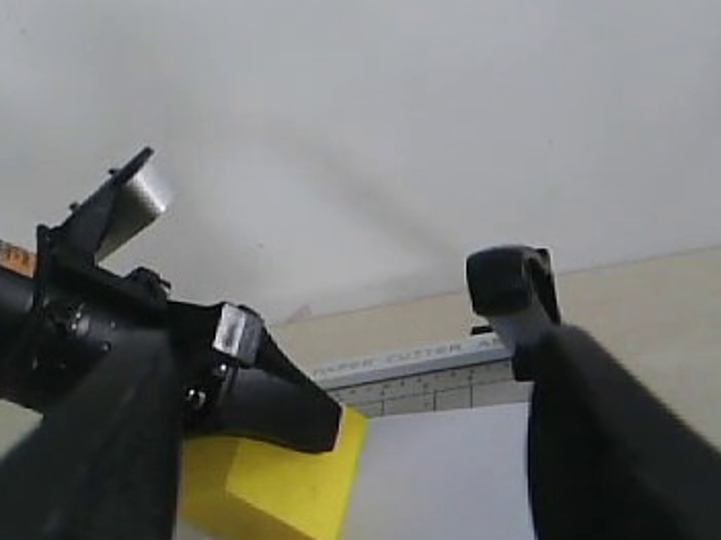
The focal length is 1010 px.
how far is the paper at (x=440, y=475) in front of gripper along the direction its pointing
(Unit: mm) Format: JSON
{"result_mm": 311}
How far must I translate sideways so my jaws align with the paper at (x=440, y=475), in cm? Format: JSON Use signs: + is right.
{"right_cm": 4.5}
